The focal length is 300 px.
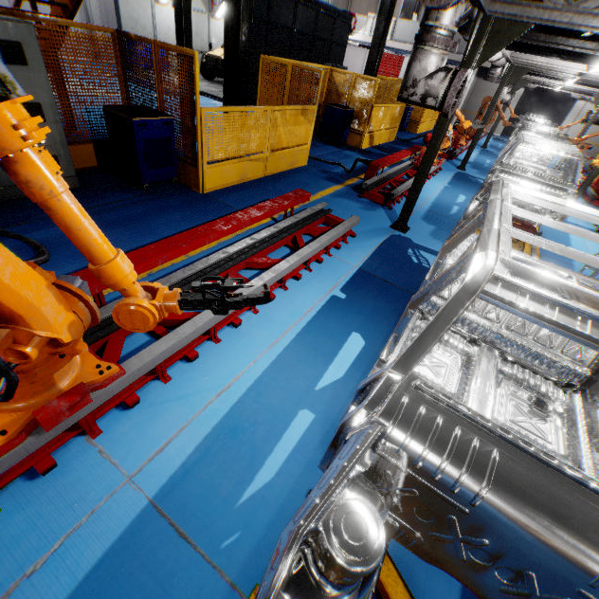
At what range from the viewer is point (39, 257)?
12.1ft

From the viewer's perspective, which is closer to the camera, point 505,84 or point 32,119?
point 32,119

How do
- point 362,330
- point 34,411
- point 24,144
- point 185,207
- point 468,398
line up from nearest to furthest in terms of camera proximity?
point 24,144
point 34,411
point 468,398
point 362,330
point 185,207

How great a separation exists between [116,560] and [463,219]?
4119 mm

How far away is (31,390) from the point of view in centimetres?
197

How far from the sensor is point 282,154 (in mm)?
7769

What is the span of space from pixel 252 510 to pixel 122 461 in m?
1.04

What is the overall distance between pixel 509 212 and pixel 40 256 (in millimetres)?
5150

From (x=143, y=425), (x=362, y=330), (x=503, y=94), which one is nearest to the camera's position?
(x=143, y=425)

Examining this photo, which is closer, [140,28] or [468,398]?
[468,398]

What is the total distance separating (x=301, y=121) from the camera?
7.82 metres

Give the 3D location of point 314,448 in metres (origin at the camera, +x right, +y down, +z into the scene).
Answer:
(0.13, 1.27, 2.59)

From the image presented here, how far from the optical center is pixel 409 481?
1.51 m

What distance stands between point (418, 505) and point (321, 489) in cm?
58

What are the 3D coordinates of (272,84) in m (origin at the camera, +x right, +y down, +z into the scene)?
(-0.75, -5.98, 8.44)

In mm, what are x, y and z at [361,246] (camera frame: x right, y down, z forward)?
(1143, -969, 5570)

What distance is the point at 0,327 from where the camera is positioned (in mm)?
1485

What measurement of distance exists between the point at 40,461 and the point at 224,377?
1413mm

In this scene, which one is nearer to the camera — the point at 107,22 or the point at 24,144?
the point at 24,144

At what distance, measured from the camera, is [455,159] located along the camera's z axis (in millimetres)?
13559

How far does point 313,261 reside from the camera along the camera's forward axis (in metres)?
4.75

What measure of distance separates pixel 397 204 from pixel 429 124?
50.5 feet

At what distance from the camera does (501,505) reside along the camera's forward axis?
132cm
